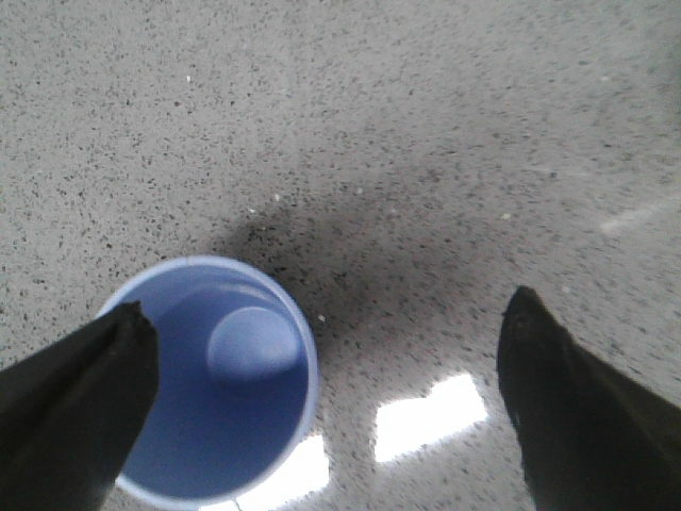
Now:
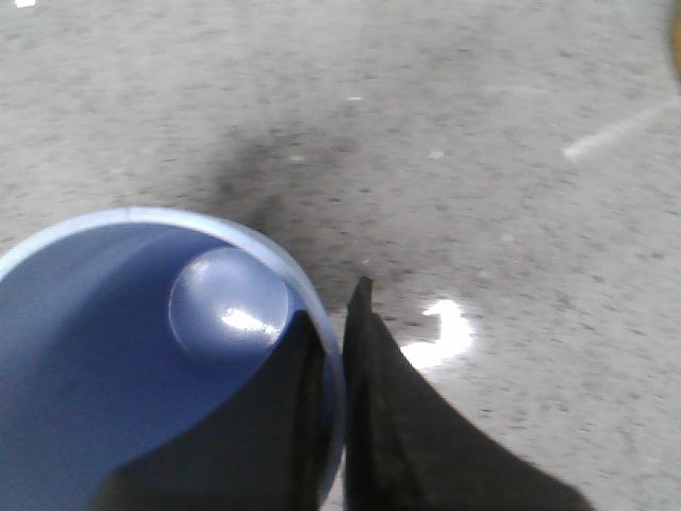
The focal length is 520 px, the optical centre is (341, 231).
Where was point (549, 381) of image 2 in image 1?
hidden
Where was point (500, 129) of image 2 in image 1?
[557, 202]
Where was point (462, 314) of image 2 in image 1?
hidden
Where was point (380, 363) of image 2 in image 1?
on the gripper
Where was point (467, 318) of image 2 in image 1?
hidden
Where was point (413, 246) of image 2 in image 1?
[486, 294]
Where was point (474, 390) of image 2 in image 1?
hidden
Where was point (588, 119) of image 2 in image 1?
[629, 198]
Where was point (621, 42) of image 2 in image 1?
[653, 139]
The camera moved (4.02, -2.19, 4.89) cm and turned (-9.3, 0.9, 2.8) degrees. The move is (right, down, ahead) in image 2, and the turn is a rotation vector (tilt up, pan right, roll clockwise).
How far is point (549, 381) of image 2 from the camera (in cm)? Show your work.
In image 1: hidden, so can't triangulate
Depth ≈ 22.3 cm
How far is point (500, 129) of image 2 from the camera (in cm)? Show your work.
In image 1: (557, 202)
Lens distortion: small
Corrected for the turn = (557, 202) rotated by (9.3, -0.9, -2.8) degrees = (549, 106)
Disparity in x = 549 − 500 = 49 px
Pixels from centre = 549 − 341 = 208 px
Depth = (focal length × move right − pixels from centre × move ahead) / disparity = (520 × 4.02 − 208 × 4.89) / 49 = (2090.4 − 1017.12) / 49 = 1073.28 / 49 = 21.9 cm
